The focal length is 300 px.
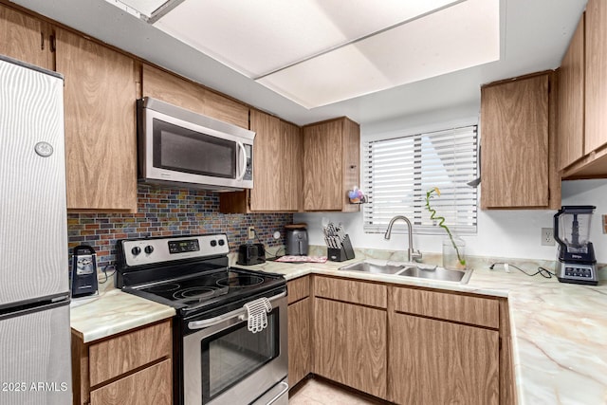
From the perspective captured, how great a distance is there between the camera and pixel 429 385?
185 centimetres

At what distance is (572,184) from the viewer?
188cm

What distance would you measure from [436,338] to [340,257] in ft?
3.07

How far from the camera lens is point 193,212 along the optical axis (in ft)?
7.11

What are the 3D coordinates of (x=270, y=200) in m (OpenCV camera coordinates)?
(-0.26, -0.01, 2.39)

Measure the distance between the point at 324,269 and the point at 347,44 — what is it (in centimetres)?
148

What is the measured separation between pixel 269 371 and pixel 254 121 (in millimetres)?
1681

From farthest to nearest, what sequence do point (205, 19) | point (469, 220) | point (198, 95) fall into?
point (469, 220) > point (198, 95) > point (205, 19)

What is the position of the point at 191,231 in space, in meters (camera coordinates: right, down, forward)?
(-0.80, 0.21, 2.15)

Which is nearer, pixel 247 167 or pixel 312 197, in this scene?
pixel 247 167

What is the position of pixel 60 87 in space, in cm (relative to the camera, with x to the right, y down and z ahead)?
(-75, -36, 94)

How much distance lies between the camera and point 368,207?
2.75 metres

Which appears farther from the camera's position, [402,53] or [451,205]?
[451,205]

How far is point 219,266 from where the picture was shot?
2203 mm

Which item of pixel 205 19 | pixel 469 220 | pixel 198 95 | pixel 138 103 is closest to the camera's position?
pixel 205 19

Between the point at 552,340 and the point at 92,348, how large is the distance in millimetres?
1577

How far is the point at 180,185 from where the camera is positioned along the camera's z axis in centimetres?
174

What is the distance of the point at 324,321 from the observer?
2.23 metres

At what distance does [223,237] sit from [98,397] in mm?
1252

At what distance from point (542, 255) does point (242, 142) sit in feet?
6.95

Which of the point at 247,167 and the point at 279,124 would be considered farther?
the point at 279,124

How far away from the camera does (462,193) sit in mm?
2314

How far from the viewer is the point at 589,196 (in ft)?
6.02
